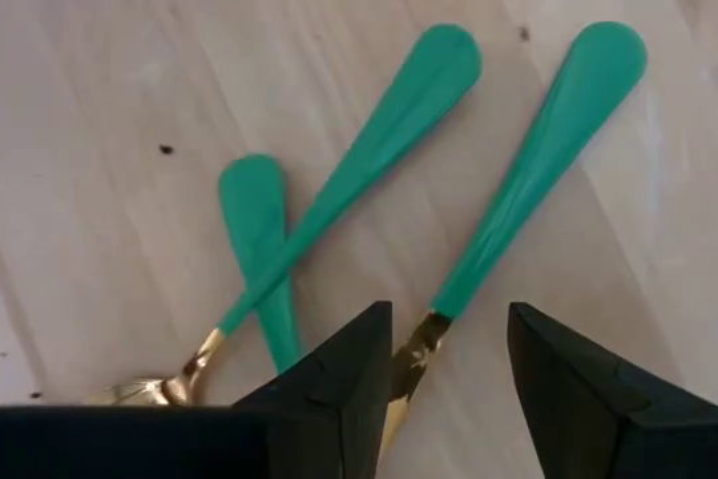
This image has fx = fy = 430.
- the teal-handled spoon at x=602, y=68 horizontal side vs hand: right
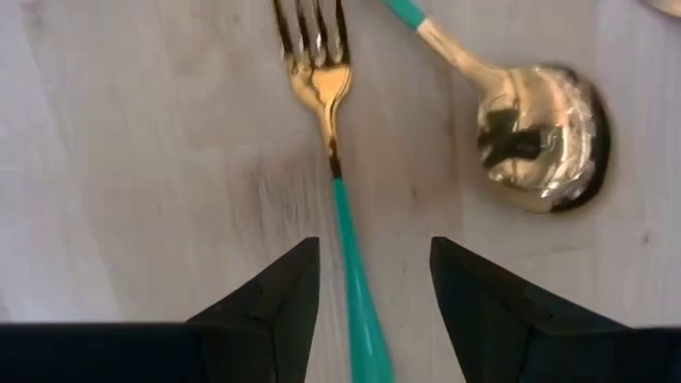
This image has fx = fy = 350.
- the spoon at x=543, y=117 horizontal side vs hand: right
